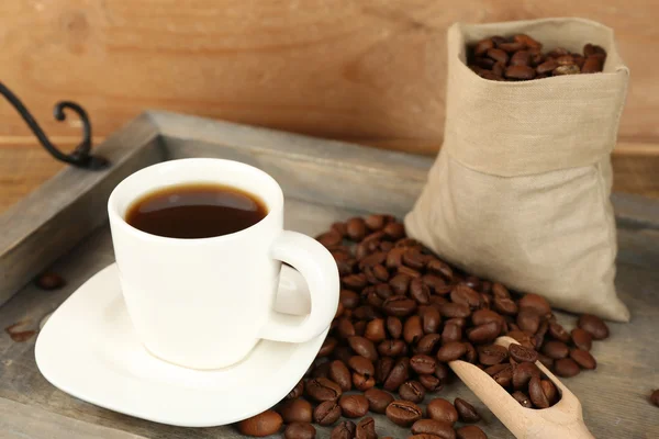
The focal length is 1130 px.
The distance from the camera to the white saucer comes out to 0.437m.
The distance from the camera to the burlap sack at pixel column 531, row 172 comes out to 0.488m.
The distance from the camera to point column 563, row 35 comes out to 0.523m.
The distance from the camera to the cup handle at pixel column 317, row 289 comes out to 0.428m.
